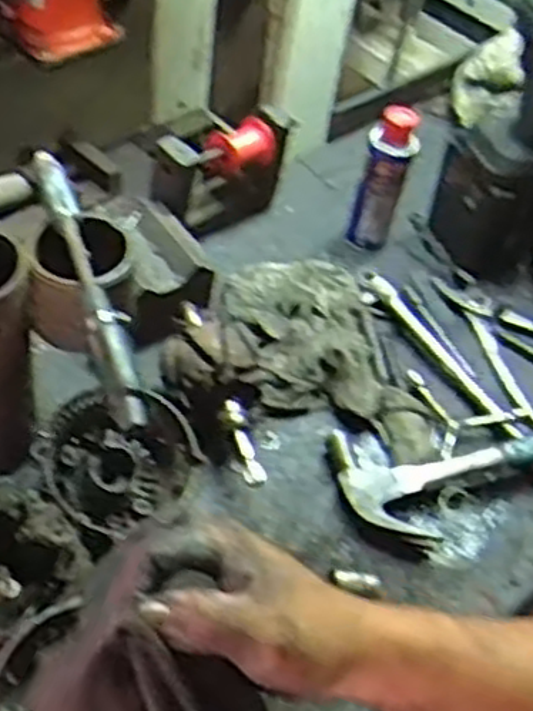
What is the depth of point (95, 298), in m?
0.698
